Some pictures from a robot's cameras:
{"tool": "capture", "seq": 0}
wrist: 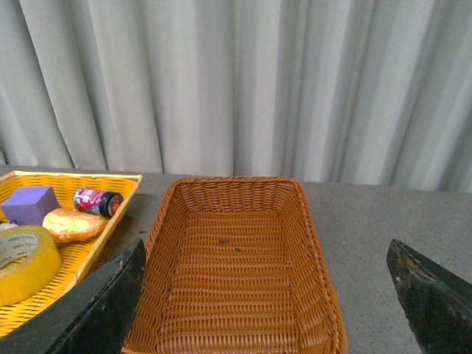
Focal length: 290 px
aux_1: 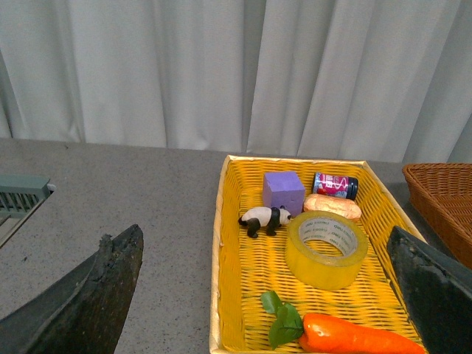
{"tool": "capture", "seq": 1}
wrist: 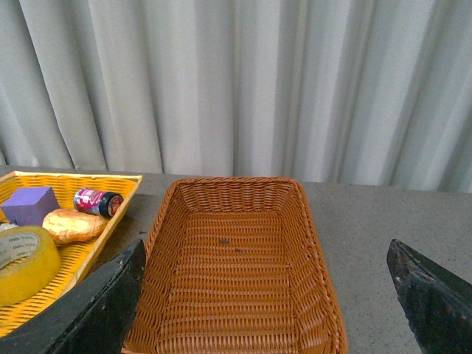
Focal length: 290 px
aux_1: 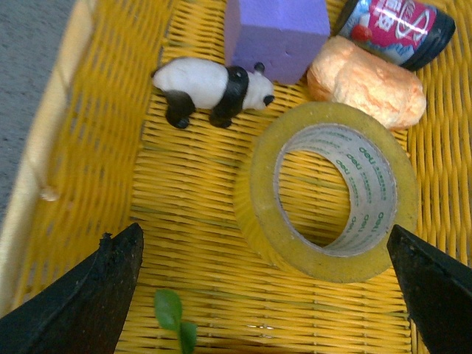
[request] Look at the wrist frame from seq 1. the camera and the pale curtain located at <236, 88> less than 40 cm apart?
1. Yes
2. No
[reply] 2
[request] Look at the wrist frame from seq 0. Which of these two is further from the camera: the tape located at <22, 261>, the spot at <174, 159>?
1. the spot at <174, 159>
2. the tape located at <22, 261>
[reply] 1
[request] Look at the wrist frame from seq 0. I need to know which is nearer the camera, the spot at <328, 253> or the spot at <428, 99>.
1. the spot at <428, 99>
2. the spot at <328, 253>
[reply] 2
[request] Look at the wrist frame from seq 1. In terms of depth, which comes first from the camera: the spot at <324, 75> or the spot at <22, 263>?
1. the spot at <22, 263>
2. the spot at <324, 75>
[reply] 1
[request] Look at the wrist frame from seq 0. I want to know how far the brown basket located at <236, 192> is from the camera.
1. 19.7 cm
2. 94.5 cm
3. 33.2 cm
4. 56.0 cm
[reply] 4
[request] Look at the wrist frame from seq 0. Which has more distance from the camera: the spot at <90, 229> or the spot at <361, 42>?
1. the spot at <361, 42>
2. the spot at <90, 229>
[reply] 1
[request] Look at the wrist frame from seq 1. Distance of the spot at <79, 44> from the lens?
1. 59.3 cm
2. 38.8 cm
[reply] 1
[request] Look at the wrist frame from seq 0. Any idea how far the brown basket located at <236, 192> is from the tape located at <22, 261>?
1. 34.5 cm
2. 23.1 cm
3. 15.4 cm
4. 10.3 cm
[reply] 1
